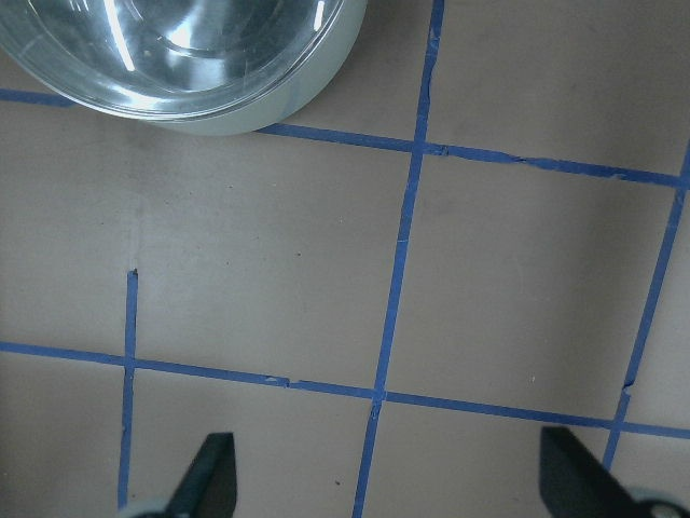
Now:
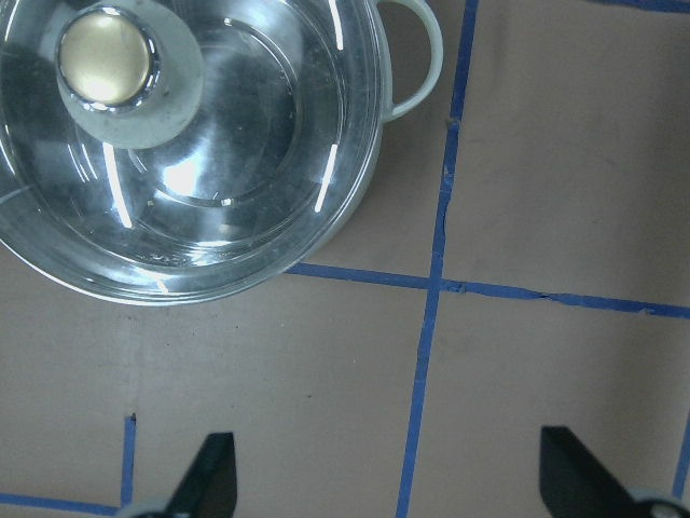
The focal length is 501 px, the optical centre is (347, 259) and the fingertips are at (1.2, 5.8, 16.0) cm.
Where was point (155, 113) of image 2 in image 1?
out of view
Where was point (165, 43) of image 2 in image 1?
out of view
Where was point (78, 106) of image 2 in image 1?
out of view
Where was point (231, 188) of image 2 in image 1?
[224, 40]
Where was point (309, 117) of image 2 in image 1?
out of view
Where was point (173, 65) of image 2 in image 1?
out of view
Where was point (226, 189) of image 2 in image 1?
[220, 41]
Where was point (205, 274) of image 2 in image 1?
[199, 98]
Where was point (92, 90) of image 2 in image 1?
out of view
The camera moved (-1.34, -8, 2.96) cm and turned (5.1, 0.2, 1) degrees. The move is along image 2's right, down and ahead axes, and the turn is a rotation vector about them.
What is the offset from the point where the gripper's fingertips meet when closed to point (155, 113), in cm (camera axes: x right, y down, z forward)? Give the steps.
Same point in image 1: out of view, so can't triangulate
Depth ≈ 23.5 cm
Right of the camera = (x - centre x) * depth / focal length = (155 - 347) * 23.5 / 501 = -9.0 cm
Down from the camera = (y - centre y) * depth / focal length = (113 - 259) * 23.5 / 501 = -6.8 cm
Offset = (right, down, depth) - fingertips = (-9.0, -6.8, 23.5) - (1.2, 5.8, 16.0) = (-10.2, -12.6, 7.5) cm
Between the fingers? no
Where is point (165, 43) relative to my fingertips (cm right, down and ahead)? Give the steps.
Same point in image 1: out of view, so can't triangulate
Depth ≈ 22.9 cm
Right of the camera = (x - centre x) * depth / focal length = (165 - 347) * 22.9 / 501 = -8.3 cm
Down from the camera = (y - centre y) * depth / focal length = (43 - 259) * 22.9 / 501 = -9.9 cm
Offset = (right, down, depth) - fingertips = (-8.3, -9.9, 22.9) - (1.2, 5.8, 16.0) = (-9.5, -15.7, 6.9) cm
Between the fingers? no
